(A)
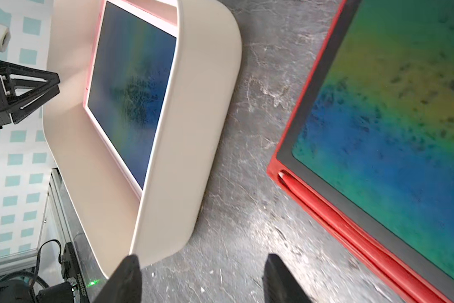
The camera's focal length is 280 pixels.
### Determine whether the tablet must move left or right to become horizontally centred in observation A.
Left.

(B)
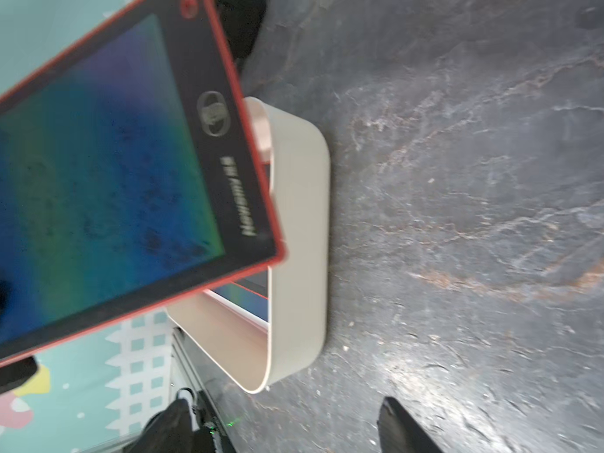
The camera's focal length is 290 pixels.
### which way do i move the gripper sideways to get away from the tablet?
Right.

